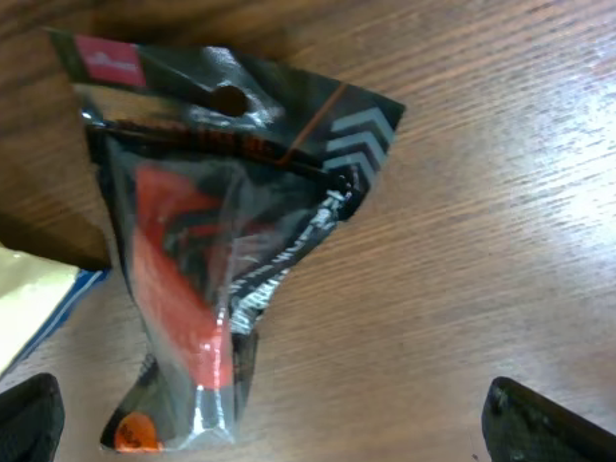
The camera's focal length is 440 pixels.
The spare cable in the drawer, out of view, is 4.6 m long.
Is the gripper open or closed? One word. Open
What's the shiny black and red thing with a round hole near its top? It's a crumpled plastic packet with a hang hole.
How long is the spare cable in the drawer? 4.6 m
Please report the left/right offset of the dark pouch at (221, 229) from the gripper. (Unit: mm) left by 13 millimetres
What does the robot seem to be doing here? It looks like it's moving in over a wooden surface to pick up a packet.
